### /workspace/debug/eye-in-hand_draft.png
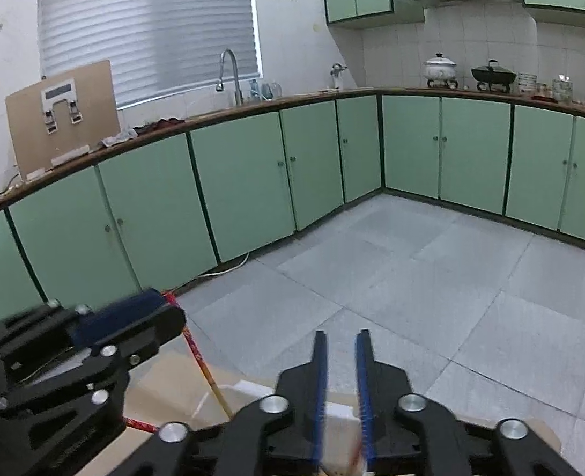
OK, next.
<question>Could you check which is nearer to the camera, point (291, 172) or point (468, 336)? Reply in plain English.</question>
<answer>Point (468, 336) is the nearer one.</answer>
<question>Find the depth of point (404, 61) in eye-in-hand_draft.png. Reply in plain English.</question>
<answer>About 2.32 m from the camera.</answer>
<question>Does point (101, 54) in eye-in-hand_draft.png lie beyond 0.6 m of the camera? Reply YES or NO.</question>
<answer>YES</answer>
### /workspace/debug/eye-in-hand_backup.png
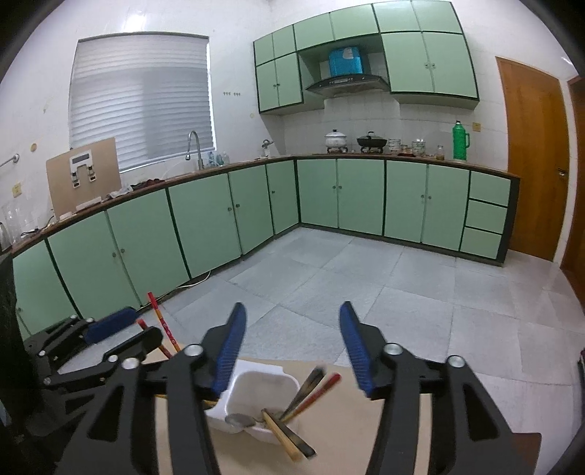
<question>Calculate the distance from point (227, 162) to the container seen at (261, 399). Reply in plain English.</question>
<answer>It comes to 2.24 m.</answer>
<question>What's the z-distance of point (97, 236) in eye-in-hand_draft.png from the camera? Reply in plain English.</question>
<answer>Approximately 1.22 m.</answer>
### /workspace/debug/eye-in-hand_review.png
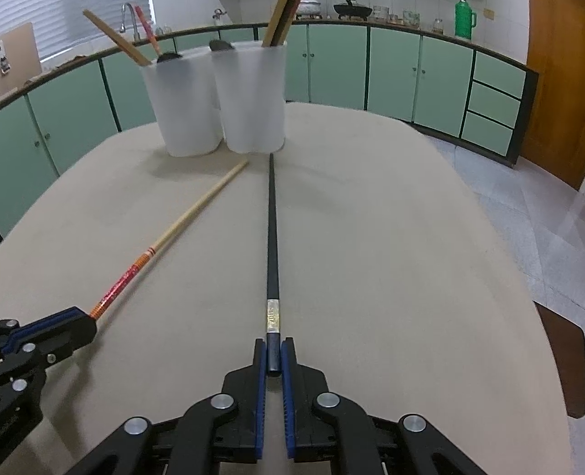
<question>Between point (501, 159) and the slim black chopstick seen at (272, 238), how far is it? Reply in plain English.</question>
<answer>Roughly 2.11 m.</answer>
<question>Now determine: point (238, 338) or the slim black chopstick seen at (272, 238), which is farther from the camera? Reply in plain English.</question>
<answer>The slim black chopstick seen at (272, 238) is the farther one.</answer>
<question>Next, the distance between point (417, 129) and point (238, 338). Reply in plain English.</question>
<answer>Estimated: 2.10 m.</answer>
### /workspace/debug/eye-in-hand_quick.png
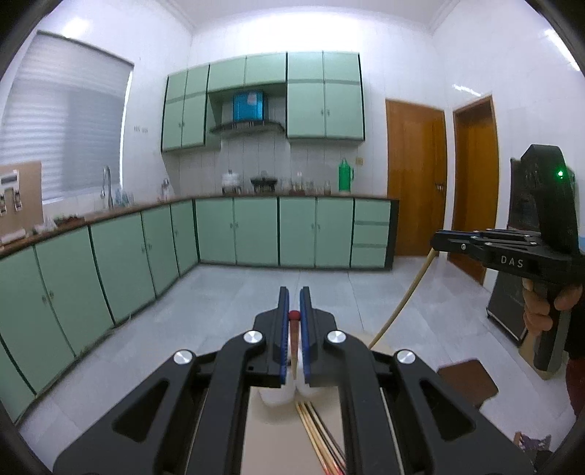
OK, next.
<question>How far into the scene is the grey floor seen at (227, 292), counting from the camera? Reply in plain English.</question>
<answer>Close to 1.83 m.</answer>
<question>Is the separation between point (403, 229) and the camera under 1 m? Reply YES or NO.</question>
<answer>NO</answer>
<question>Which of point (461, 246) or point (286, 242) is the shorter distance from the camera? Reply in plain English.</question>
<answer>I'd say point (461, 246).</answer>
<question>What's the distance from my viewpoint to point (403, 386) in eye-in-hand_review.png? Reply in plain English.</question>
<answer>Looks like 0.11 m.</answer>
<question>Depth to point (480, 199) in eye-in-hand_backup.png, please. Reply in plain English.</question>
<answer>Roughly 1.25 m from the viewpoint.</answer>
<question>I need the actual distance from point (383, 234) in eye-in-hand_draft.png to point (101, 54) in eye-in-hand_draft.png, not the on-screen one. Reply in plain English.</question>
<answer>Straight line: 1.94 m.</answer>
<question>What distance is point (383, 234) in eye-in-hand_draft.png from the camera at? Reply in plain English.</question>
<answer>1.81 m from the camera.</answer>
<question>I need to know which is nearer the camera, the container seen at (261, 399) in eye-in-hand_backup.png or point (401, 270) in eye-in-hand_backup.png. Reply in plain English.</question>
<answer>The container seen at (261, 399) in eye-in-hand_backup.png, it seems.</answer>
